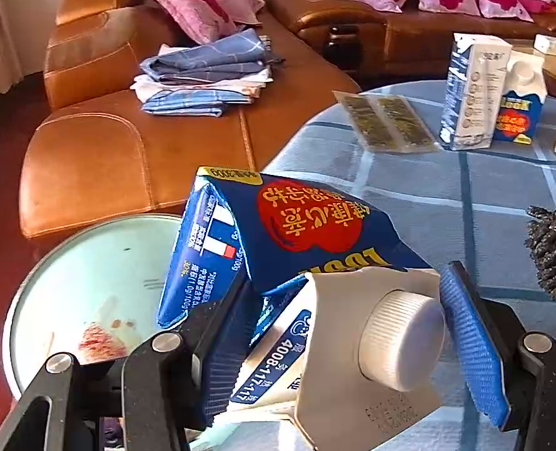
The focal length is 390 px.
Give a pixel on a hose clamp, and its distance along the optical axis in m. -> This photo doesn't show any hose clamp.
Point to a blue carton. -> <523, 106>
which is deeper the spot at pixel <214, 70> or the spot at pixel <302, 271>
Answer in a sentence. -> For the spot at pixel <214, 70> versus the spot at pixel <302, 271>, the deeper object is the spot at pixel <214, 70>.
